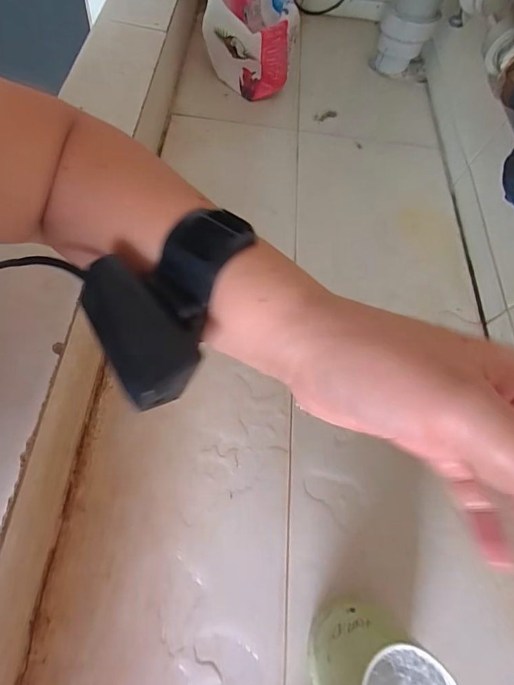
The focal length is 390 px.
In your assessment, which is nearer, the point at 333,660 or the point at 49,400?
the point at 49,400

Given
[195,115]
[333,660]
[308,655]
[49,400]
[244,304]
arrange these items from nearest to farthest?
[244,304] < [49,400] < [333,660] < [308,655] < [195,115]

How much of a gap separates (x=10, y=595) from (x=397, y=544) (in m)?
0.345

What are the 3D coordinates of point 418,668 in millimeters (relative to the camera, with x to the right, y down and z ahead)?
(104, 216, 333)

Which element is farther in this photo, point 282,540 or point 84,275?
point 282,540

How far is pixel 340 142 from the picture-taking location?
2.254 ft

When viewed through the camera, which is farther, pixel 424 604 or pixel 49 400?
pixel 424 604

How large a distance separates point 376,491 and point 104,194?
403mm

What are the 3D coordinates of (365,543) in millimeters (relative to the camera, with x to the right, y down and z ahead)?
(98, 187, 444)

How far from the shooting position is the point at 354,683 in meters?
0.343

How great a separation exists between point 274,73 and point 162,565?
74.4 centimetres

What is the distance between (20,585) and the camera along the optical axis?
0.337 metres

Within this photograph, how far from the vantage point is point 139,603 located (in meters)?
0.400

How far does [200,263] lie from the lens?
6.74 inches

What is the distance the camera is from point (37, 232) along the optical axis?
0.212 m

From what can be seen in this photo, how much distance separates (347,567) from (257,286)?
0.363 meters

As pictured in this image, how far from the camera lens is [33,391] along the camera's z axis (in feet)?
0.997

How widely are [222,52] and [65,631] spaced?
79.8 cm

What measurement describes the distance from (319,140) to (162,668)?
2.430 ft

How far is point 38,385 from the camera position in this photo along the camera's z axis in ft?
1.003

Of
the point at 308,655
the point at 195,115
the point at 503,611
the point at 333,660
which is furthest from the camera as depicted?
the point at 195,115

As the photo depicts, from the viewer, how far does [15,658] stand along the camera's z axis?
1.177 ft

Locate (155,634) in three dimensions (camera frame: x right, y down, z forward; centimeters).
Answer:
(-9.8, 25.5, 39.5)
